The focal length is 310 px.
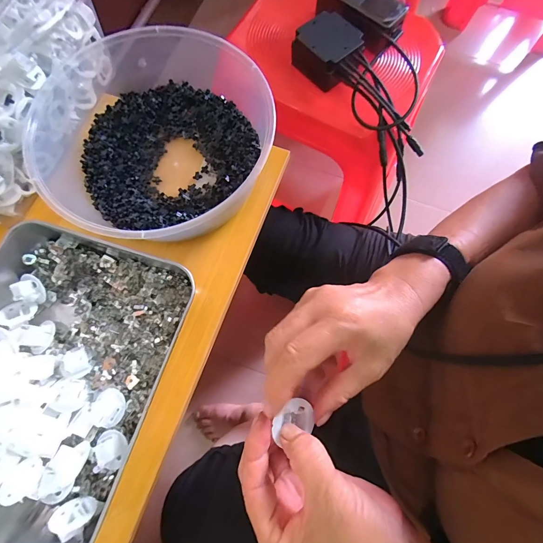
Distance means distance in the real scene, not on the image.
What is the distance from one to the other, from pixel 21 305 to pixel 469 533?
1.367 feet

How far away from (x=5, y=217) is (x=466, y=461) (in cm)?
48.1

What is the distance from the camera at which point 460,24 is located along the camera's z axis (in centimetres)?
105.9

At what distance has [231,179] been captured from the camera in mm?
350

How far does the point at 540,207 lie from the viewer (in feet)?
0.812

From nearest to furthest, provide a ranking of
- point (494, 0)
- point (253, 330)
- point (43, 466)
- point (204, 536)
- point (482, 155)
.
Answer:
point (43, 466) < point (204, 536) < point (253, 330) < point (494, 0) < point (482, 155)

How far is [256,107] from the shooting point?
0.343 m

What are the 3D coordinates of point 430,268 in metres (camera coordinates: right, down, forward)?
(0.127, -0.003, 0.244)

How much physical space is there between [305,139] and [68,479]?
49.7 cm

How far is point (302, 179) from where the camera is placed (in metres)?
0.957

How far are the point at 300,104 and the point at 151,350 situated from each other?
0.385m

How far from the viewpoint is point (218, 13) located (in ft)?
4.578

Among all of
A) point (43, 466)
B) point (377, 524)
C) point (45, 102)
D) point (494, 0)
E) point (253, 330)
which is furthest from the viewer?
point (494, 0)

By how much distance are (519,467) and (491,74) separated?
1365 mm

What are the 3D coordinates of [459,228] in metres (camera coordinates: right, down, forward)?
(0.168, -0.039, 0.271)

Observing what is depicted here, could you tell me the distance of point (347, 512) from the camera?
0.177 m

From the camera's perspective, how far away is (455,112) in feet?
3.922

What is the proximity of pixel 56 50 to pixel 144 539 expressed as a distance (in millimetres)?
917

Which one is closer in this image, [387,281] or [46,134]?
[387,281]

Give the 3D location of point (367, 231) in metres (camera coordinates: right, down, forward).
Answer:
(0.139, -0.059, 0.444)

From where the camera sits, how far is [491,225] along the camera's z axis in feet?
0.867

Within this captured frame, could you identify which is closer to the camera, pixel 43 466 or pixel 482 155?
pixel 43 466

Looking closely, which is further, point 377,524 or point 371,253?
point 371,253
